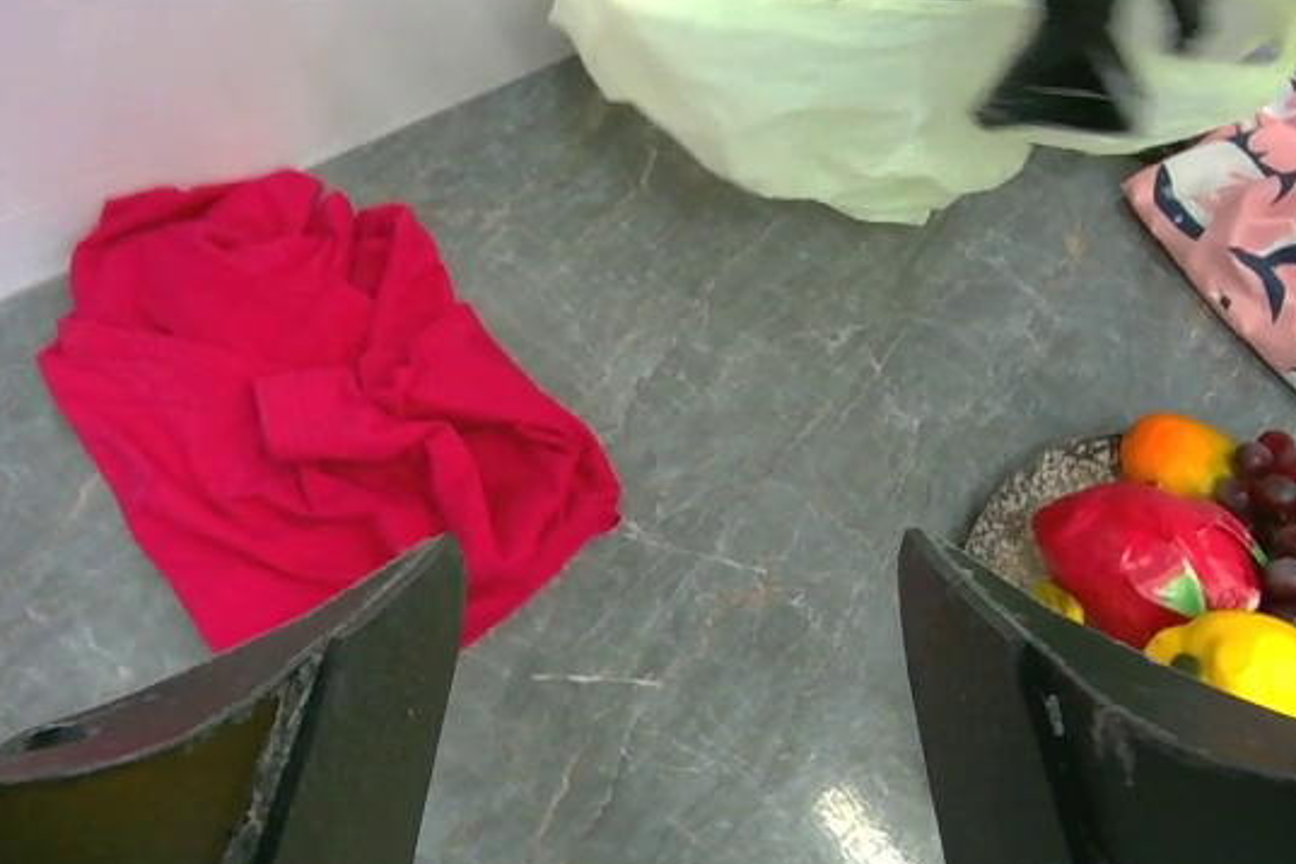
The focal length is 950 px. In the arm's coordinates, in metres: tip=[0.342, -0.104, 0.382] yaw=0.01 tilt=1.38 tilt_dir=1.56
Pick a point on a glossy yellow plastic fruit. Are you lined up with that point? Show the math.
Glossy yellow plastic fruit: at (1258, 657)
Spot straight below the gripper: (625, 824)
Gap right in the picture ~ 0.271 m
Gap up in the picture ~ 0.054 m
Picture right, in the arm's axes = (cos(yaw), sin(yaw)) = (cos(0.01), sin(0.01)) = (1.000, 0.010)
Picture up, in the arm's axes = (-sin(yaw), cos(yaw)) = (-0.010, 1.000)
Move = gap right * picture right + gap up * picture up = 0.271 * (1.000, 0.010) + 0.054 * (-0.010, 1.000) = (0.270, 0.057) m
Goal = tip + move = (0.342, -0.104) + (0.270, 0.057) = (0.612, -0.047) m
Length of the move = sqrt(0.270**2 + 0.057**2) = 0.276 m
Lined up (within 0.02 m)? 0.276 >= 0.02, so no
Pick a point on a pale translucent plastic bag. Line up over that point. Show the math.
Pale translucent plastic bag: at (802, 71)
Spot straight below the gripper: (625, 824)
Gap right in the picture ~ 0.073 m
Gap up in the picture ~ 0.326 m
Picture right, in the arm's axes = (cos(yaw), sin(yaw)) = (cos(0.01), sin(0.01)) = (1.000, 0.010)
Picture up, in the arm's axes = (-sin(yaw), cos(yaw)) = (-0.010, 1.000)
Move = gap right * picture right + gap up * picture up = 0.073 * (1.000, 0.010) + 0.326 * (-0.010, 1.000) = (0.070, 0.327) m
Goal = tip + move = (0.342, -0.104) + (0.070, 0.327) = (0.412, 0.223) m
Length of the move = sqrt(0.070**2 + 0.327**2) = 0.334 m
Lined up before the move (within 0.02 m)? 0.334 >= 0.02, so no
